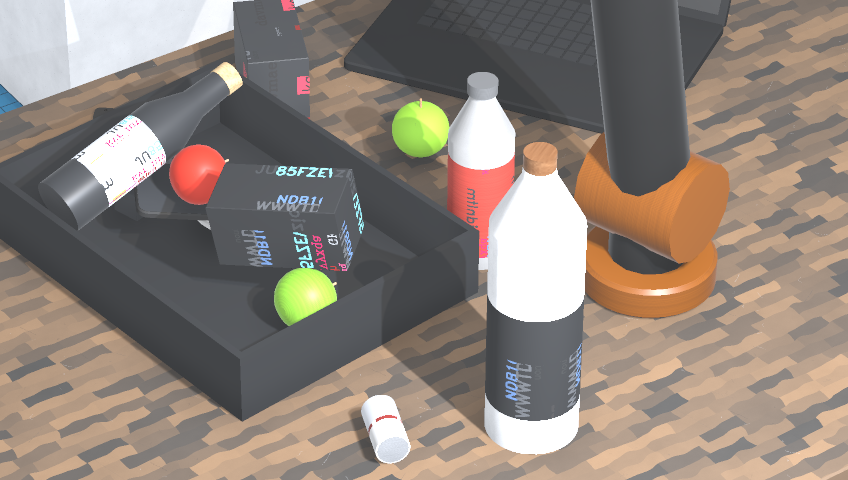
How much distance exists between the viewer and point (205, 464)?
3.036 metres

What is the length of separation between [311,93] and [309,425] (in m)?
0.552

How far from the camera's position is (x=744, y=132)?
3.471 meters

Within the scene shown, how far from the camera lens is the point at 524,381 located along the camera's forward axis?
3.000m

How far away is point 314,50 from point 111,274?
0.522m

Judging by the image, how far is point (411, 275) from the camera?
3.160m

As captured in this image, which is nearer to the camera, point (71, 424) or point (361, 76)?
point (71, 424)

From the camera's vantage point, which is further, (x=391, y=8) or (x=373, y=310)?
(x=391, y=8)

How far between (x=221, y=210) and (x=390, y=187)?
20.4 cm

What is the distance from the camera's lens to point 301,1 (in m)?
4.797

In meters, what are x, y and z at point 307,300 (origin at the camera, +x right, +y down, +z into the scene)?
(-0.111, 0.058, 3.150)

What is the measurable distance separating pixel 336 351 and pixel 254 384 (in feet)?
0.333

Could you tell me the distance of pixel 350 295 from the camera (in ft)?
10.232

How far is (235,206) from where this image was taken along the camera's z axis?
3149mm

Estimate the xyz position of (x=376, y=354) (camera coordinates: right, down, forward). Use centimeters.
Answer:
(-4.6, 11.0, 316.7)

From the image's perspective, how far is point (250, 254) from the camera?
10.441 ft
